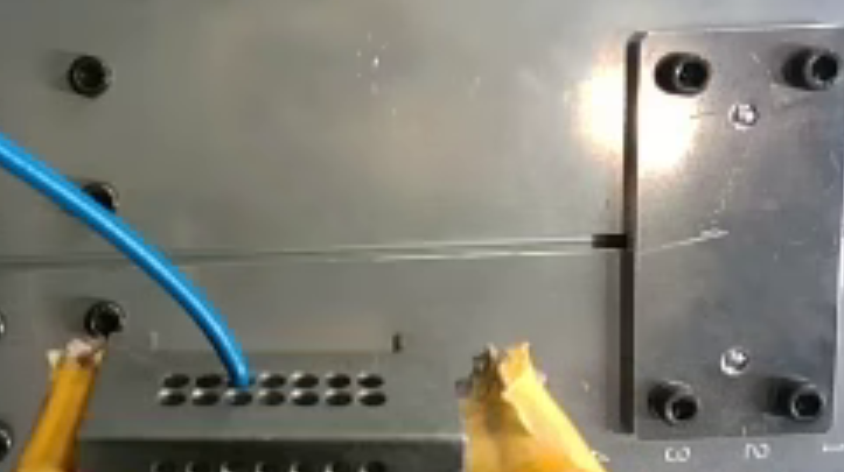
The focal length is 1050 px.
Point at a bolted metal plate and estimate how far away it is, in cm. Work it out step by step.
Location: (737, 173)
Opposite edges: (738, 29), (738, 435)
Size in the image = 435 - 29 = 406 px
Actual size ≈ 9.9 cm
Distance = focal length · actual size / size in the image = 1050 · 9.9 / 406 = 25.6 cm
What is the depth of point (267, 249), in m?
0.260
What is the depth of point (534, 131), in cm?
25.5
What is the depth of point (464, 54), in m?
0.252
